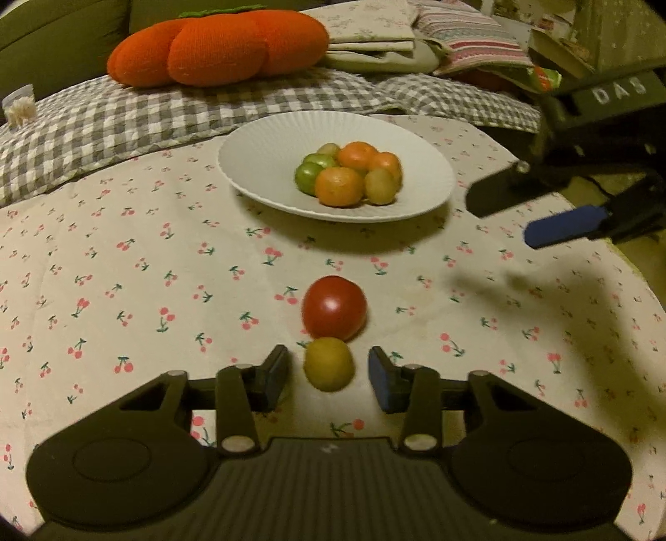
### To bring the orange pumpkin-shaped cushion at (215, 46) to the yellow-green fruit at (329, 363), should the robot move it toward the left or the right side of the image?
Right

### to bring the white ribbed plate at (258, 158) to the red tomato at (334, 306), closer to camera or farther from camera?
Closer

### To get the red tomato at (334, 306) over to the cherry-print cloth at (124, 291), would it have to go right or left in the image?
Left

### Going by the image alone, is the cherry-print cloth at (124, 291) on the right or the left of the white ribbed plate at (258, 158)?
Left

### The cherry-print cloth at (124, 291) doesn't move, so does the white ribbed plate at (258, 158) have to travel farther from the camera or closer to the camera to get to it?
Closer

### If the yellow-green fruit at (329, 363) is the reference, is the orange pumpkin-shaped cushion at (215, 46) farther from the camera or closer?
Farther

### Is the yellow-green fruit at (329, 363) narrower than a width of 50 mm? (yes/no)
Yes

